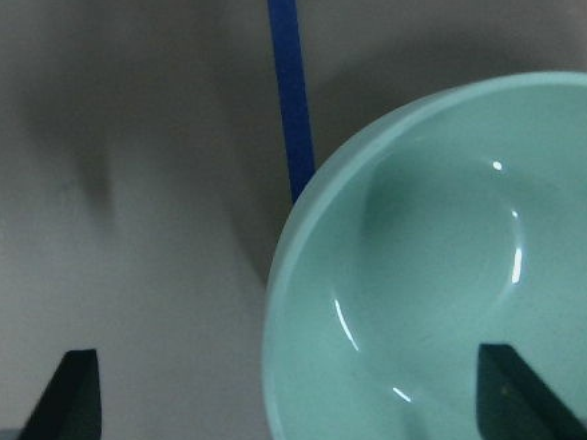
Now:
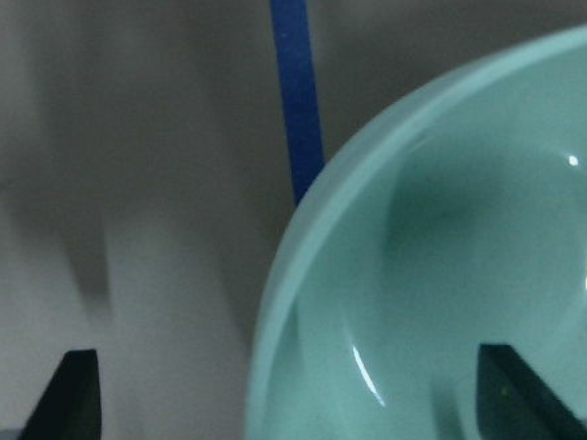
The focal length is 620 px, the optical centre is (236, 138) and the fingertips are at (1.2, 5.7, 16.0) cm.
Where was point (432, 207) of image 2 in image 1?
[398, 203]
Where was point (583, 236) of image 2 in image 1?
[515, 226]
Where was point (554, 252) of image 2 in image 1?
[492, 238]
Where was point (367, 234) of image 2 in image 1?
[347, 224]
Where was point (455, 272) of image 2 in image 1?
[416, 253]
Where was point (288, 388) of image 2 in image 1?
[283, 335]
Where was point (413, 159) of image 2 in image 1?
[385, 165]
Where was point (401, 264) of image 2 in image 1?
[374, 247]
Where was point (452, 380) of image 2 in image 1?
[413, 340]
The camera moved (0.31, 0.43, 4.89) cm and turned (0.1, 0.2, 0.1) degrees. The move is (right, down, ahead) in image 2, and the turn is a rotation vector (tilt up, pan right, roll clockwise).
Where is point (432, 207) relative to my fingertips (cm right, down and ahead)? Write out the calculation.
Match in image 1: (398, 203)
Lens distortion: small
Corrected for the turn = (398, 203) rotated by (-0.1, -0.2, -0.1) degrees = (396, 204)
Shift in x = 396 − 432 = -36 px
Pixels from centre = 396 − 236 = 160 px
Depth = (focal length × move right − pixels from centre × move ahead) / shift = (620 × 0.31 − 160 × 4.89) / (-36) = (192.2 − 782.4) / (-36) = -590.2 / (-36) = 16.4 cm
Right of the camera = (x − centre x) × depth / focal length = (432 − 236) × 16.4 / 620 = 5.2 cm
Down from the camera = (y − centre y) × depth / focal length = (207 − 138) × 16.4 / 620 = 1.8 cm
Offset = (right, down, depth) − fingertips = (5.2, 1.8, 16.4) − (1.2, 5.7, 16.0) = (4.0, -3.9, 0.4) cm
Would the fingertips close on that exact spot? no
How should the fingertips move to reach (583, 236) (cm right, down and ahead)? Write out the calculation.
Match in image 1: (515, 226)
Lens distortion: small
Corrected for the turn = (515, 226) rotated by (-0.1, -0.2, -0.1) degrees = (513, 226)
Shift in x = 513 − 583 = -70 px
Pixels from centre = 513 − 236 = 277 px
Depth = (focal length × move right − pixels from centre × move ahead) / shift = (620 × 0.31 − 277 × 4.89) / (-70) = (192.2 − 1354.53) / (-70) = -1162.33 / (-70) = 16.6 cm
Right of the camera = (x − centre x) × depth / focal length = (583 − 236) × 16.6 / 620 = 9.3 cm
Down from the camera = (y − centre y) × depth / focal length = (236 − 138) × 16.6 / 620 = 2.6 cm
Offset = (right, down, depth) − fingertips = (9.3, 2.6, 16.6) − (1.2, 5.7, 16.0) = (8.1, -3.1, 0.6) cm
Would the fingertips close on that exact spot? no
